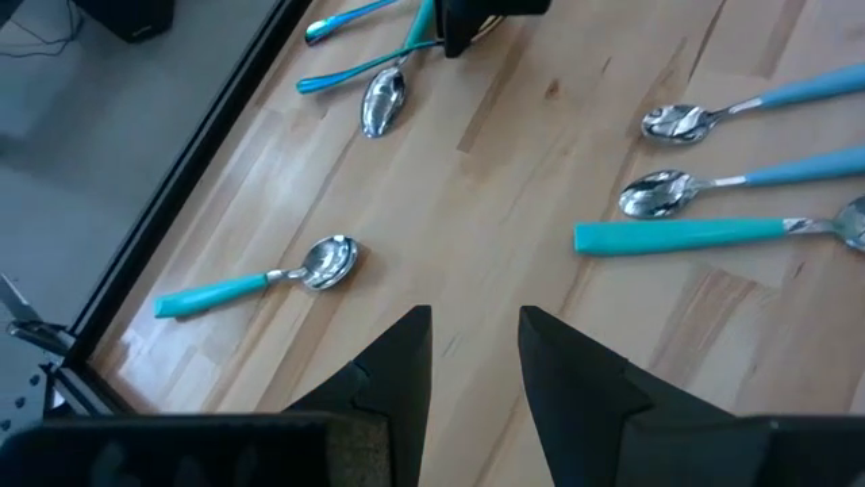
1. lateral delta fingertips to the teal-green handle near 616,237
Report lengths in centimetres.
right: 9.9
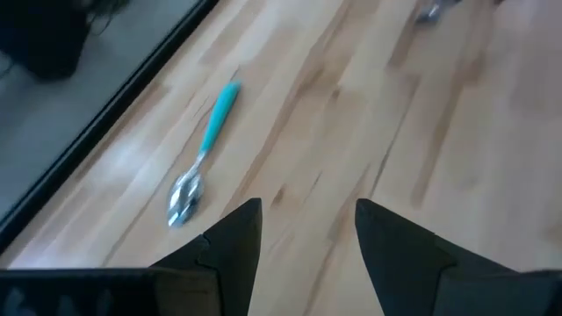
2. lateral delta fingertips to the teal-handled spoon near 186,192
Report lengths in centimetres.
left: 11.6
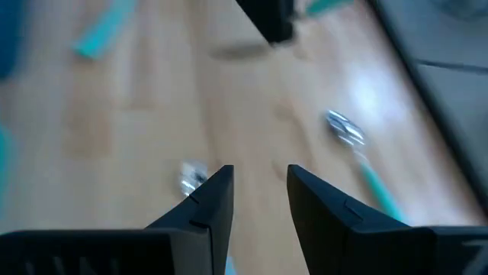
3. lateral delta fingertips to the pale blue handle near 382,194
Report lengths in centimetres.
right: 15.4
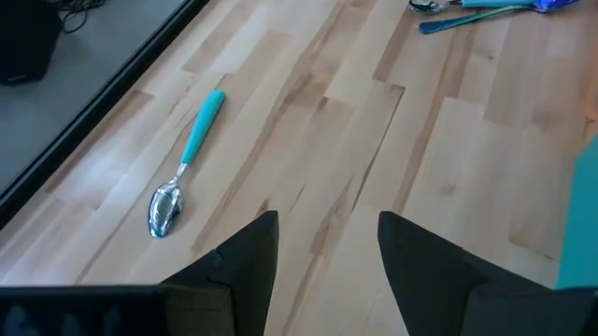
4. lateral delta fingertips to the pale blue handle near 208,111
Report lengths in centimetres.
left: 12.4
